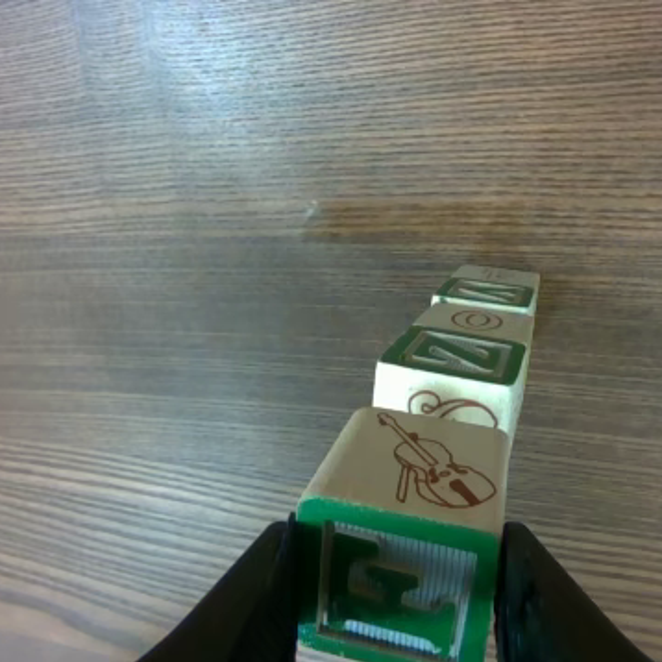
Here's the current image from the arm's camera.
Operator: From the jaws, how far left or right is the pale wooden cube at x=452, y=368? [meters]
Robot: Right 0.011 meters
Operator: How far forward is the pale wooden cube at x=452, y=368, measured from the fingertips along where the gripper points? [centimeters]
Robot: 4.4 centimeters
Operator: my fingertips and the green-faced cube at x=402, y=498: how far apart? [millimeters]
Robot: 12 millimeters
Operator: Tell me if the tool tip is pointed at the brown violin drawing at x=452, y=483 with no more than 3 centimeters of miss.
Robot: Yes
